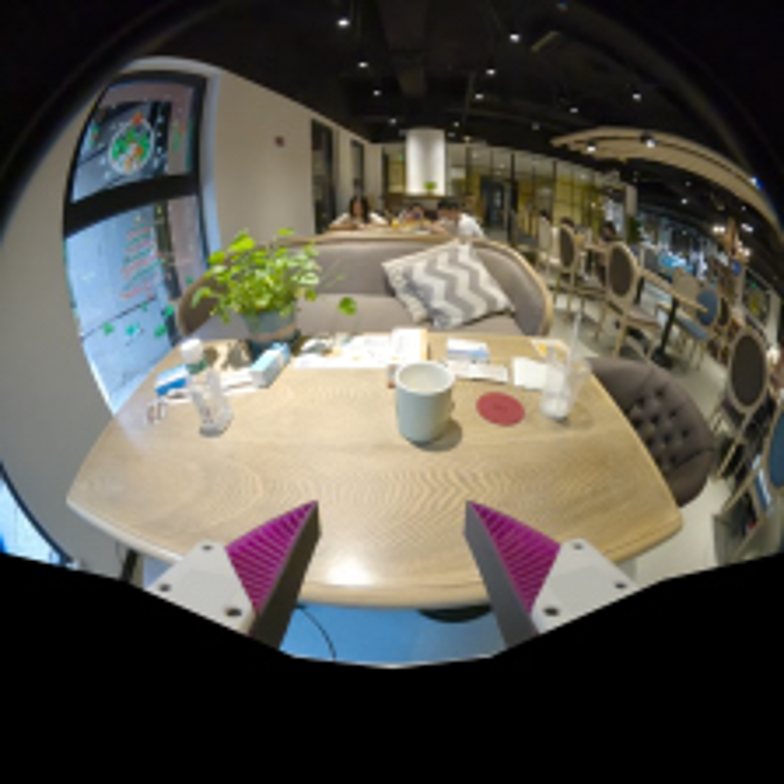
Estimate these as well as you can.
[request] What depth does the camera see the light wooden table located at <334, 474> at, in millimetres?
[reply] Estimated at 414 millimetres.
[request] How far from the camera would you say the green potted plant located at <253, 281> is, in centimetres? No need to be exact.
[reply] 58 centimetres from the camera.
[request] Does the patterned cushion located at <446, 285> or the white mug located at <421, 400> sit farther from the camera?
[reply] That's the patterned cushion.
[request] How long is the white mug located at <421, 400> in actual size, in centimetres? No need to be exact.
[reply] 12 centimetres end to end.
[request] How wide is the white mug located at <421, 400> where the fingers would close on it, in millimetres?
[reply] Around 74 millimetres across.
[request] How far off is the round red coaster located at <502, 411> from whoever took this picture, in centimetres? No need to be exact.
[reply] It's roughly 52 centimetres from the lens.
